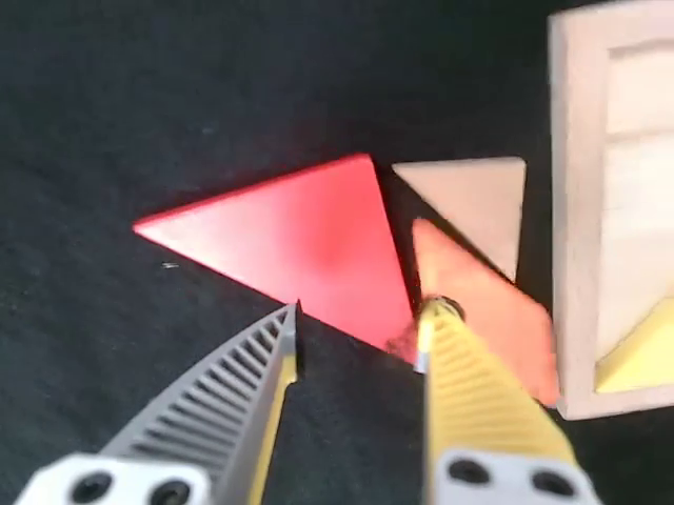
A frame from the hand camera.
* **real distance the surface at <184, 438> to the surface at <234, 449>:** 9 mm
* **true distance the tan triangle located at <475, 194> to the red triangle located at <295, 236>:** 52 mm
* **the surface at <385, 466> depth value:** 172 mm
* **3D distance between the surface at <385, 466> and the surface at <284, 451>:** 37 mm
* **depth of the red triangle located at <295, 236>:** 130 mm
